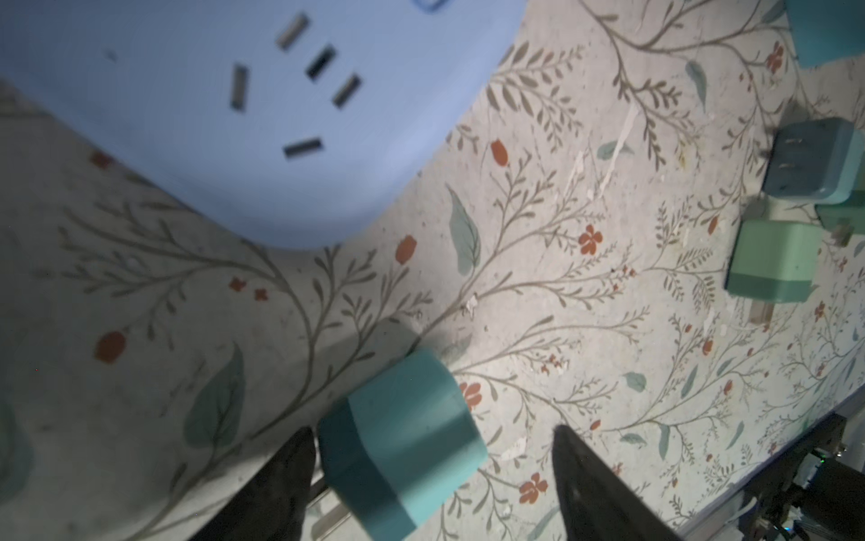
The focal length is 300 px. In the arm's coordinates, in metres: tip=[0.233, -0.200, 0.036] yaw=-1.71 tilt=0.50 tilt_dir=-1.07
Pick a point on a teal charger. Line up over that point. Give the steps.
Teal charger: at (401, 442)
Where the gripper would land: (430, 446)
Error right in the picture ≈ -0.010 m
Error up in the picture ≈ 0.004 m
Picture right, in the arm's axes = (cos(yaw), sin(yaw)) = (cos(-1.71), sin(-1.71)) = (-0.139, -0.990)
Picture up, in the arm's axes = (-sin(yaw), cos(yaw)) = (0.990, -0.139)
Move = error right × picture right + error up × picture up = -0.010 × (-0.139, -0.990) + 0.004 × (0.990, -0.139) = (0.005, 0.009) m
Goal = tip + move = (0.233, -0.200) + (0.005, 0.009) = (0.238, -0.191) m
Distance to move = √(0.005² + 0.009²) = 0.010 m
Lined up before the move (within 0.02 m)? 0.010 < 0.02, so yes
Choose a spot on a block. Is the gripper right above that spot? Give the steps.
Block: at (773, 265)
Where the gripper would land: (430, 446)
Error right in the picture ≈ 0.220 m
Error up in the picture ≈ 0.037 m
Picture right, in the arm's axes = (cos(yaw), sin(yaw)) = (cos(-1.71), sin(-1.71)) = (-0.139, -0.990)
Picture up, in the arm's axes = (-sin(yaw), cos(yaw)) = (0.990, -0.139)
Move = error right × picture right + error up × picture up = 0.220 × (-0.139, -0.990) + 0.037 × (0.990, -0.139) = (0.006, -0.223) m
Goal = tip + move = (0.233, -0.200) + (0.006, -0.223) = (0.239, -0.423) m
Distance to move = √(0.006² + (-0.223)²) = 0.223 m
Lined up (within 0.02 m)? 0.223 ≥ 0.02, so no
